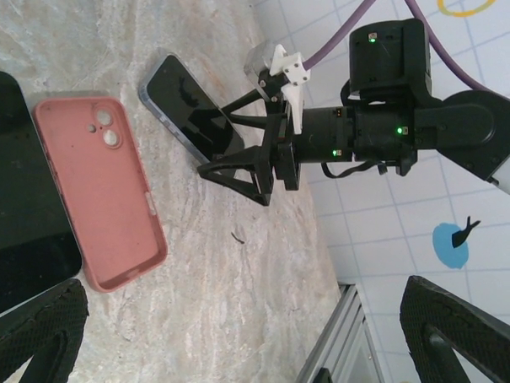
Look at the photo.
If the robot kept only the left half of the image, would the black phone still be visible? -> Yes
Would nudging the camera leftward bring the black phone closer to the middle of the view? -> Yes
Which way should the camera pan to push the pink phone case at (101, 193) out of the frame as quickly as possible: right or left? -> Right
